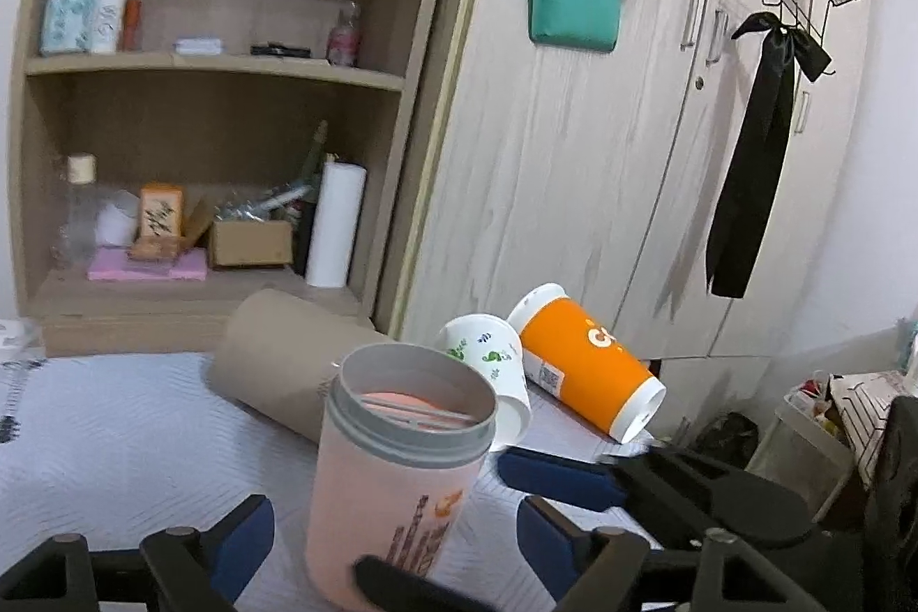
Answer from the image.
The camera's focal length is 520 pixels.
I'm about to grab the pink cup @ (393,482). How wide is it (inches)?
Best guess: 2.1 in.

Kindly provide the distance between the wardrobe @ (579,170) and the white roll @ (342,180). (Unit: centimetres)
Around 32.1 cm, point to point.

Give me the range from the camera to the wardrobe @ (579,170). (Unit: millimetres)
Around 628 mm.

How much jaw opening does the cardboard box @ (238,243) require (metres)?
I'd put it at 0.067 m.

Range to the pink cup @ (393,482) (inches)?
Its depth is about 6.7 in.

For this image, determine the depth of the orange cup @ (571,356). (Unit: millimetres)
The orange cup @ (571,356) sits about 398 mm away.

